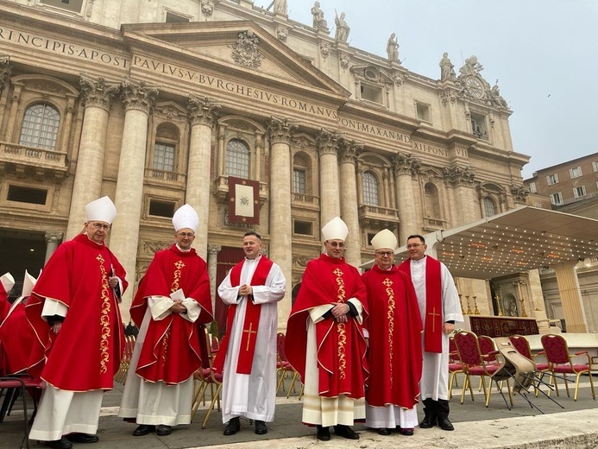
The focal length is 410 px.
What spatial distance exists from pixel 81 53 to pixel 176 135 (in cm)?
519

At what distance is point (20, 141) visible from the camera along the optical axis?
55.9ft

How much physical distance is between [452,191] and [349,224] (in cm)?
920

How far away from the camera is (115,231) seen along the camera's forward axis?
54.4 ft

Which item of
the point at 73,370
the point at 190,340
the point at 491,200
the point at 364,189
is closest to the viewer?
the point at 73,370

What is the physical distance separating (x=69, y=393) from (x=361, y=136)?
72.6ft

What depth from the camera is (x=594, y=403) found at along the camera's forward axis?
22.7 feet

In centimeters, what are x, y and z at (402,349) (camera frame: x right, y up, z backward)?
(113, -137, -453)

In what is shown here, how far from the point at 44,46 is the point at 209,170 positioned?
848cm

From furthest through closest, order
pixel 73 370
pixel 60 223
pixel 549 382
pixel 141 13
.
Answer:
pixel 141 13, pixel 60 223, pixel 549 382, pixel 73 370

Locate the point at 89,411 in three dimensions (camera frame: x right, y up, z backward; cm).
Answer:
(-201, -179, -396)

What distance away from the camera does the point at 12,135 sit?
16.7 meters

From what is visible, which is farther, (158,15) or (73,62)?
(158,15)

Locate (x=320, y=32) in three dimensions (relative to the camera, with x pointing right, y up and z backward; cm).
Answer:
(135, 1198, -2583)

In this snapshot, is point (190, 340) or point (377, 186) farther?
point (377, 186)

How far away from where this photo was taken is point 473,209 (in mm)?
26922

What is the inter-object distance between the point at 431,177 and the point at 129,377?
981 inches

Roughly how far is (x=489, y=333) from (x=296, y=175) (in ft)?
40.5

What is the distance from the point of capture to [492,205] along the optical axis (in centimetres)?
2916

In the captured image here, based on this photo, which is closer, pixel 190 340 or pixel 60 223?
pixel 190 340

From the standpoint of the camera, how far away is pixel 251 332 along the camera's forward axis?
4715 millimetres

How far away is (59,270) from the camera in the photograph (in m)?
4.09

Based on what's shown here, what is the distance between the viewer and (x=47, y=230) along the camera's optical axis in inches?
647
